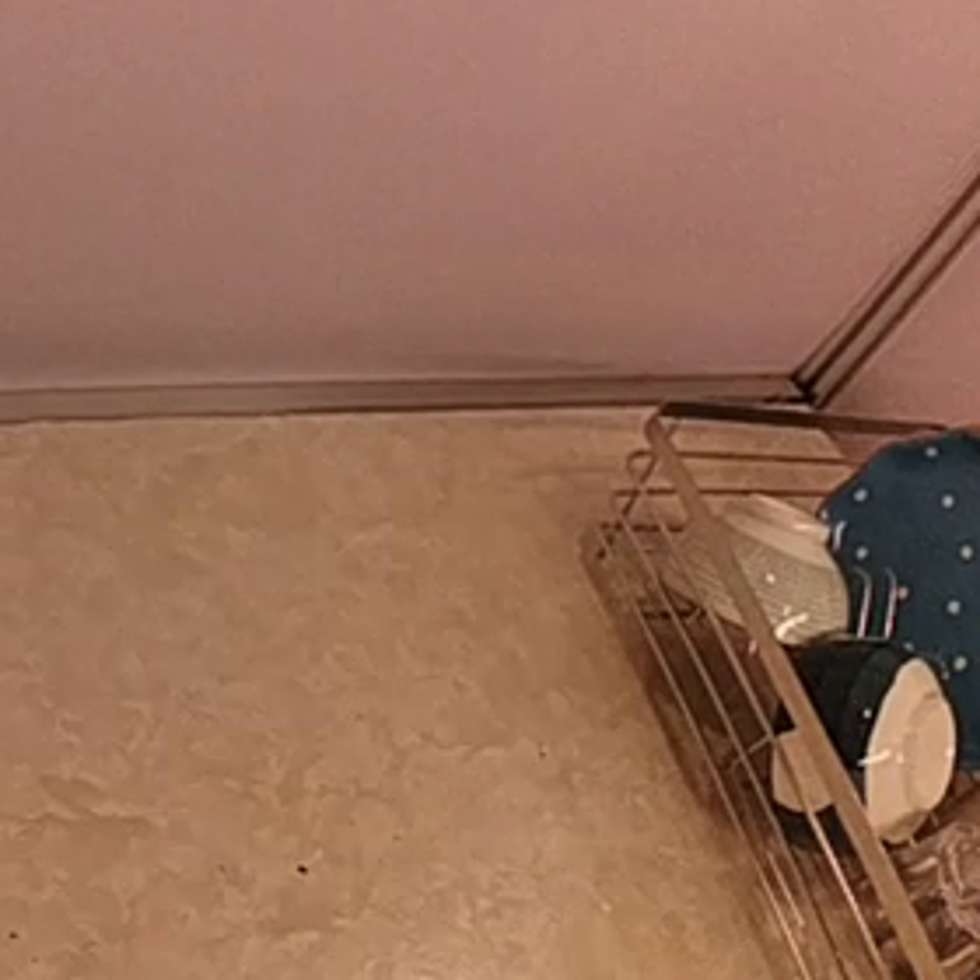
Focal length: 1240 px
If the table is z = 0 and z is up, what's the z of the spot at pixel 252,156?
It's 5.7 inches up.
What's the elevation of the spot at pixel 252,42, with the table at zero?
It's 8.1 inches up.
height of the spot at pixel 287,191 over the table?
It's 4.9 inches up.
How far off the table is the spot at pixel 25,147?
It's 5.5 inches up.
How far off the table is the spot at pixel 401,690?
Its height is 0.0 inches.
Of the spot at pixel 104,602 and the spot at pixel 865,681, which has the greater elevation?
The spot at pixel 865,681 is higher.
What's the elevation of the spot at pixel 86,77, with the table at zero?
Its height is 7.0 inches.
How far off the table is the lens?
The camera is at 17.6 inches.
